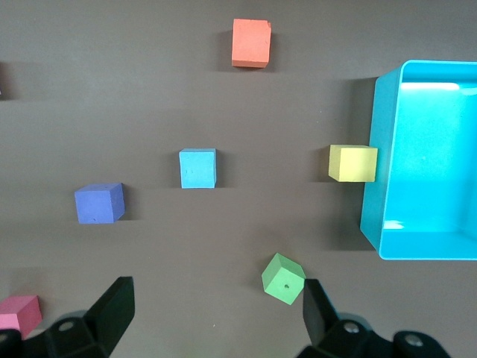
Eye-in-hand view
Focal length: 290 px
> In the frame, is the cube at (100, 201) to the right or to the left of the block at (252, 33)?
[1] left
[2] right
[1] left
> As the frame is displayed, does the cube at (100, 201) sit down or up from the block at (252, 33)?
[1] down
[2] up
[1] down
> Does the gripper overshoot the cube at (100, 201) with its fingertips when it advances 20 cm in its pointing direction?
[1] Yes
[2] No
[2] No
